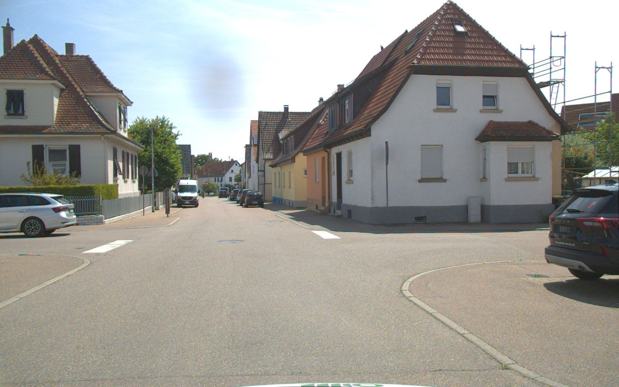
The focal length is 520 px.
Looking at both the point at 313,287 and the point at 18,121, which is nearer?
the point at 313,287

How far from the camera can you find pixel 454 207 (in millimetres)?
22054

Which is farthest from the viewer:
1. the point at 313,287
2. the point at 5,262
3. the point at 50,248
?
the point at 50,248

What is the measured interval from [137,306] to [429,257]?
7.11 m

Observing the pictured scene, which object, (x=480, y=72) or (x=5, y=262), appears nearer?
(x=5, y=262)

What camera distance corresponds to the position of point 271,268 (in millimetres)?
10258

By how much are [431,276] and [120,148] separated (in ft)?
87.4

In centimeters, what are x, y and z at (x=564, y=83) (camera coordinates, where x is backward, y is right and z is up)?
(-2471, 1189, 484)

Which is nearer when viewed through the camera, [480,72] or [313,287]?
[313,287]

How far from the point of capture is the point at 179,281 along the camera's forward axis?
28.6 feet

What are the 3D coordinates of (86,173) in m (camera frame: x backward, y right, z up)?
(-27.91, -12.20, 0.87)

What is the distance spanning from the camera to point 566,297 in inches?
299

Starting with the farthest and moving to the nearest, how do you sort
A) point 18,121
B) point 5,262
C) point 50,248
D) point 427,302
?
point 18,121, point 50,248, point 5,262, point 427,302

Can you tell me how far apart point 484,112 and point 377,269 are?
1425cm

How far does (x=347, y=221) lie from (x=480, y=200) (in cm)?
576

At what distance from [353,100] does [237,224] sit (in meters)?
8.47

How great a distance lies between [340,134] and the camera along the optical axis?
25.9m

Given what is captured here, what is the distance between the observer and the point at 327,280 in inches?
354

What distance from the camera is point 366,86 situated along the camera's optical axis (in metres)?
26.1

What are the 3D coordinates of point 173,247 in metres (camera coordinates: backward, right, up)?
(-13.88, -3.76, -1.45)

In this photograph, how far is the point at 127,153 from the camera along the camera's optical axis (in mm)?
34630

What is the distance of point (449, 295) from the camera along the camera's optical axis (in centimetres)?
776

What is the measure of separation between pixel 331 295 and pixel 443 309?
66.6 inches
